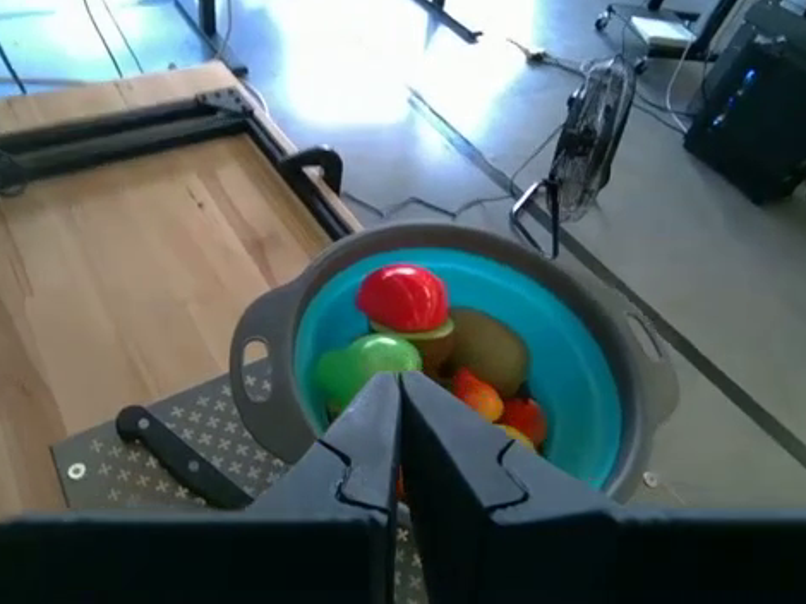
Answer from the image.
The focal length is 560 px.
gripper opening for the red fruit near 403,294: 52mm
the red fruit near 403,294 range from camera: 319mm
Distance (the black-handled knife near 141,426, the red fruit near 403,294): 167mm
